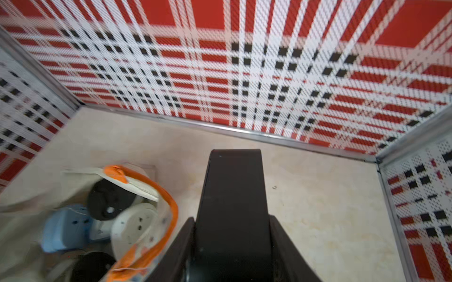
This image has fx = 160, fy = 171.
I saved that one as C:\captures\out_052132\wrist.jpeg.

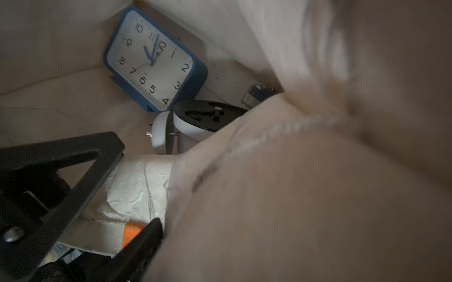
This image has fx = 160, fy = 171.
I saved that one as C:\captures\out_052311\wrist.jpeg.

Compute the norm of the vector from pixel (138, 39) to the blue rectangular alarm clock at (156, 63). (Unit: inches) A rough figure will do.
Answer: 2
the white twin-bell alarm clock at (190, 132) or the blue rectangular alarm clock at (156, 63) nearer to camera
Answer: white twin-bell alarm clock
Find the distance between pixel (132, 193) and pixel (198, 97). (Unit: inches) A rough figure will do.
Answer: 7
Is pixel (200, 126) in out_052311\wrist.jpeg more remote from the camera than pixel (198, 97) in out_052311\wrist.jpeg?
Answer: Nope.
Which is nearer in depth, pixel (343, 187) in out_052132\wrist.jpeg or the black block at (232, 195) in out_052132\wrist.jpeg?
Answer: black block at (232, 195) in out_052132\wrist.jpeg
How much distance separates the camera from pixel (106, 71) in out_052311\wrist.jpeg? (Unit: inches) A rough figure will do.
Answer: 10
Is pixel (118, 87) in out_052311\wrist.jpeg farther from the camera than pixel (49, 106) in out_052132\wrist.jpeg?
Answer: Nope.
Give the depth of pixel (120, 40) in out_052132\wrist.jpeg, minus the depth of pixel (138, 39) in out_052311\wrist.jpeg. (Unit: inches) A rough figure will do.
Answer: 7
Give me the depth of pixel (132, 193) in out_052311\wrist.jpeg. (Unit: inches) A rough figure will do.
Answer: 5
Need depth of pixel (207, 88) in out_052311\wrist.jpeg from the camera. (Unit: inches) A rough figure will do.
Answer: 10
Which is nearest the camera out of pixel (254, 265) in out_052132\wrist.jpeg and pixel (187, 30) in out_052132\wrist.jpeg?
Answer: pixel (254, 265) in out_052132\wrist.jpeg
